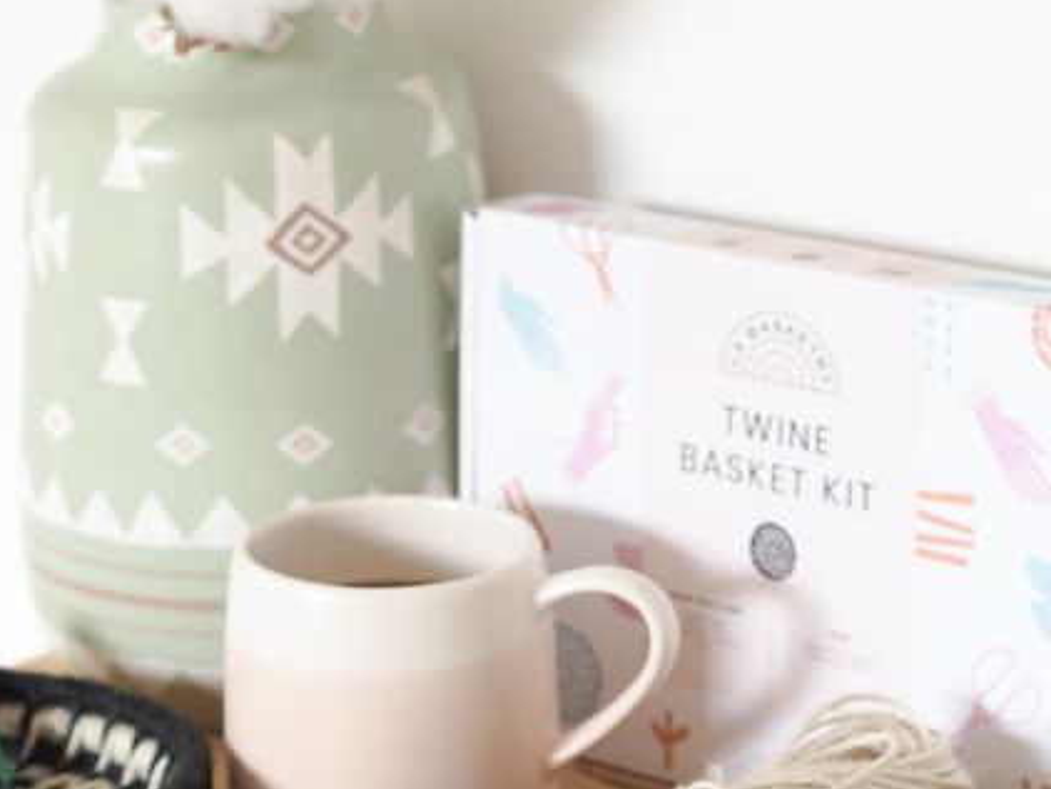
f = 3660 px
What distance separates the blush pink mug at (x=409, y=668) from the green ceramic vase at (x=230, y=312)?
0.149 m.
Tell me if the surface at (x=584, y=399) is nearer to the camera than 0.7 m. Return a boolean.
False
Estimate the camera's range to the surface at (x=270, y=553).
1.081 m.
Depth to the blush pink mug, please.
1.028 m.
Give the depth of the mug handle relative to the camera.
1.056 m.
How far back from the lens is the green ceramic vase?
1.119 m.
